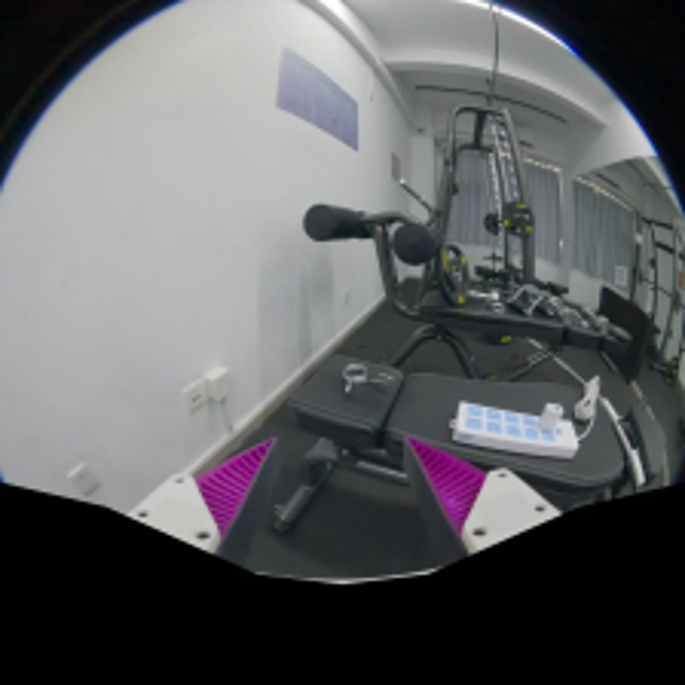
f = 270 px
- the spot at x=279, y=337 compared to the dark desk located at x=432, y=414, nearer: dark desk located at x=432, y=414
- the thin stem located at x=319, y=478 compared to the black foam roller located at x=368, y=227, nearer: thin stem
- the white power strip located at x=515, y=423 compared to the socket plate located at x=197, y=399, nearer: white power strip
